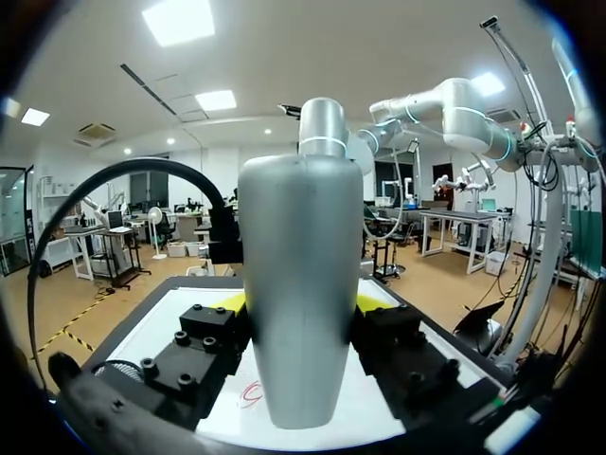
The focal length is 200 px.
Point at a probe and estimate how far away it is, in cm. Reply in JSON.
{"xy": [300, 283], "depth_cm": 7.4}
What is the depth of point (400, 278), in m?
2.217
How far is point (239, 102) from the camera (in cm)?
279.8
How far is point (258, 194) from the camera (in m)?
0.074
